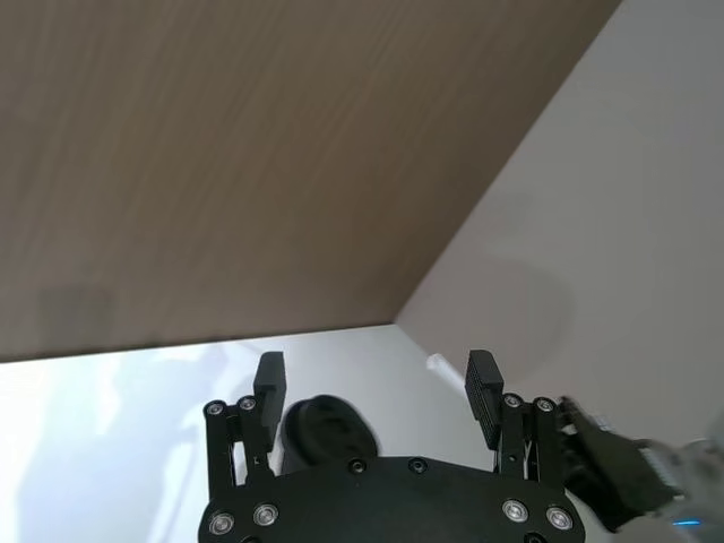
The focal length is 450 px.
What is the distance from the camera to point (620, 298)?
0.716m

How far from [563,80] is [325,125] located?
0.467 metres

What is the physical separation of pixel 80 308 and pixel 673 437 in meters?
0.843

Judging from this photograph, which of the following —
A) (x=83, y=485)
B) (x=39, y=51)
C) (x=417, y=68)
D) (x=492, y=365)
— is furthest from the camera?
(x=417, y=68)

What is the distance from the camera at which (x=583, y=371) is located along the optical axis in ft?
2.464

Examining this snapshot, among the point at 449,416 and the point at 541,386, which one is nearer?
the point at 449,416

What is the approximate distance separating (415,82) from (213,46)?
8.76 inches

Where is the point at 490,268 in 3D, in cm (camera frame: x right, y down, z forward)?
(22.5, -0.9, 77.4)

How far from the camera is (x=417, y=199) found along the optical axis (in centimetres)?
60.8

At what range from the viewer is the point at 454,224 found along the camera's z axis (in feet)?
2.414

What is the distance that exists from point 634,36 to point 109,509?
85.5 centimetres

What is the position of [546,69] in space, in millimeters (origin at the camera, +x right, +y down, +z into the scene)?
(262, -288, 622)

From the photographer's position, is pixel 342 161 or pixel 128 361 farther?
pixel 342 161

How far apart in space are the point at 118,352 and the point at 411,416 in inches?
13.57

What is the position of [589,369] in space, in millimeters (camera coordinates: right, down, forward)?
(386, 161, 746)

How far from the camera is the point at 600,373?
0.742 m

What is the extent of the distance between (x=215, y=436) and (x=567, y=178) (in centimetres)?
71.7

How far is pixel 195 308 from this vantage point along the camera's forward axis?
45.3cm

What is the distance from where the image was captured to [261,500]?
0.359 ft

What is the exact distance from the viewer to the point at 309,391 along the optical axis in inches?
19.67

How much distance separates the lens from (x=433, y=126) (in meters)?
0.528

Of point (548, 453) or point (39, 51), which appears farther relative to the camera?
point (39, 51)

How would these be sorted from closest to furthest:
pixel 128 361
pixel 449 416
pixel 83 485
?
pixel 83 485
pixel 128 361
pixel 449 416
